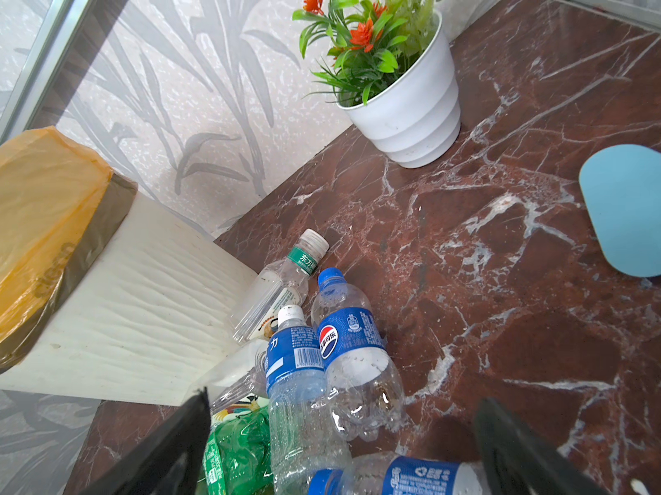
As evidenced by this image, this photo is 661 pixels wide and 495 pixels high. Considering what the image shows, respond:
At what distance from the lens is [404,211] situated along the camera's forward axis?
1.107 feet

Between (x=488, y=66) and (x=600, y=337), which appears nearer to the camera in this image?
(x=600, y=337)

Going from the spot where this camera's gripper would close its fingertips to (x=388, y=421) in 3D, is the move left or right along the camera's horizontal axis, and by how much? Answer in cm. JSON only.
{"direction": "right", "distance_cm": 4.3}

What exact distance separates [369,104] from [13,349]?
381mm

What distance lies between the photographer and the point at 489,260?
0.797 feet

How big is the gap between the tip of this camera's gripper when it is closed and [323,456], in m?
0.15

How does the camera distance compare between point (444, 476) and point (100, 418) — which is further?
point (100, 418)

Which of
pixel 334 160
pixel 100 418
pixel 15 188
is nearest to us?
pixel 15 188

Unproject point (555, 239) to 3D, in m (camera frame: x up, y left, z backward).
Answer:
(0.006, -0.179, -0.216)

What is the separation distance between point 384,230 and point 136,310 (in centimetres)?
28.7

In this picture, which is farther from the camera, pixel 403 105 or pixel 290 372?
pixel 403 105

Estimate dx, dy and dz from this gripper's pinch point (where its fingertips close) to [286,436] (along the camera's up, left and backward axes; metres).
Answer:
(-0.088, 0.036, -0.126)

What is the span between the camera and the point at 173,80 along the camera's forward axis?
49.7 cm

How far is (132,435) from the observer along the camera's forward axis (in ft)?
1.67

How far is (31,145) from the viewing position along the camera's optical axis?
0.27 m

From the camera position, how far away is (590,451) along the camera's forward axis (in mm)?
154

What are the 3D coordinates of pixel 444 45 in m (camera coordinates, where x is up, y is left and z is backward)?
(0.181, -0.110, -0.266)

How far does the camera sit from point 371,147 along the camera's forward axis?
0.46 meters

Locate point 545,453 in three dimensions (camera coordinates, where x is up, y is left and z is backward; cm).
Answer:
(-4.6, -5.1, -6.4)

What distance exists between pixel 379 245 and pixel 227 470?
27.0 cm

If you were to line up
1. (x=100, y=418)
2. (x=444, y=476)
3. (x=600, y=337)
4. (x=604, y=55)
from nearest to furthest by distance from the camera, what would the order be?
(x=444, y=476), (x=600, y=337), (x=604, y=55), (x=100, y=418)

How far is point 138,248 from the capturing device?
30.7cm

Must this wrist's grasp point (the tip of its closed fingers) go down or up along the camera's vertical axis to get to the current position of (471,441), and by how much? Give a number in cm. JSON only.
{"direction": "down", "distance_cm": 7.6}

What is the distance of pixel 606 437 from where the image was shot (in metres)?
0.15

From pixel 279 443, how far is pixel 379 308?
0.477ft

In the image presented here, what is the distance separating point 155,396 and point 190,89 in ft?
1.53

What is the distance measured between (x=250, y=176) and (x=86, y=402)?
69.8 centimetres
